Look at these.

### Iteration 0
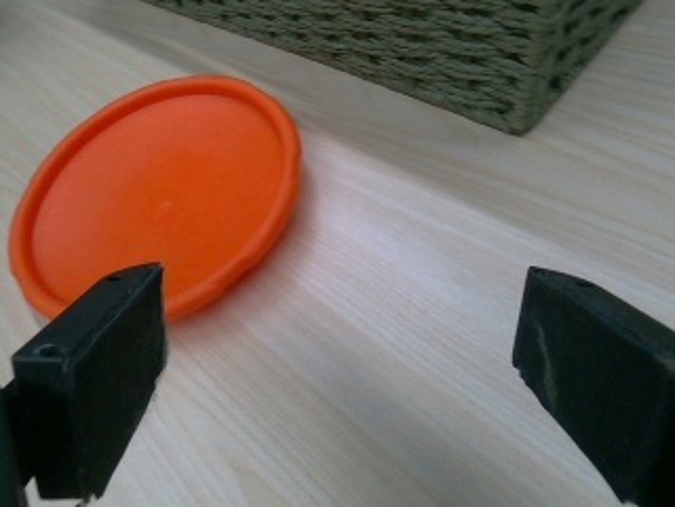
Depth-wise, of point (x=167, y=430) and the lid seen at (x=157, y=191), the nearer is point (x=167, y=430).

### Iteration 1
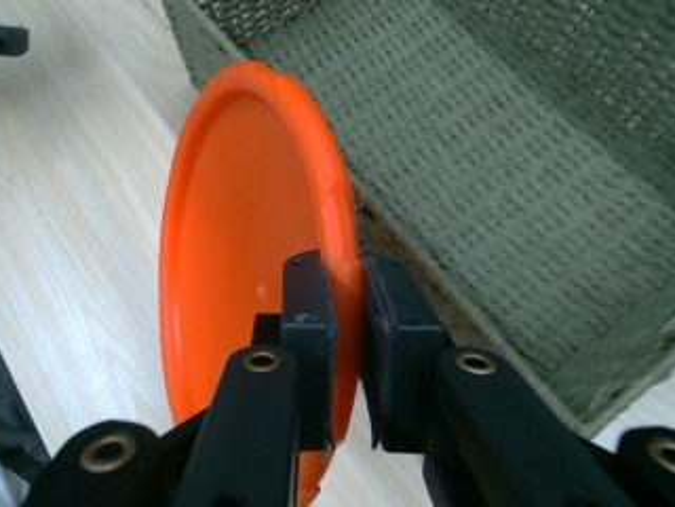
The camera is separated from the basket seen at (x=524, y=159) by 15 inches.
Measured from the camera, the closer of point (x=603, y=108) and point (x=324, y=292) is point (x=324, y=292).
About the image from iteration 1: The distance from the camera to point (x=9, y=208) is 15 inches.
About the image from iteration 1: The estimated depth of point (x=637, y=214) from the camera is 15 inches.
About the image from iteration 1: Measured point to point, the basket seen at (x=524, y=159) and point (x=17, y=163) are 17 inches apart.
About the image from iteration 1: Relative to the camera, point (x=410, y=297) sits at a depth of 3 inches.
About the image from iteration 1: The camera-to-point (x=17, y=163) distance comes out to 15 inches.
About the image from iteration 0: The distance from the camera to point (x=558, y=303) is 3 inches.
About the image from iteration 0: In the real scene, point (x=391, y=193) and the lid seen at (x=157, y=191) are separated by 5 inches, point to point.
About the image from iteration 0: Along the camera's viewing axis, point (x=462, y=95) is 8 inches out.
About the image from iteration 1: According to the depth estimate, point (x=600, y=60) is 15 inches from the camera.
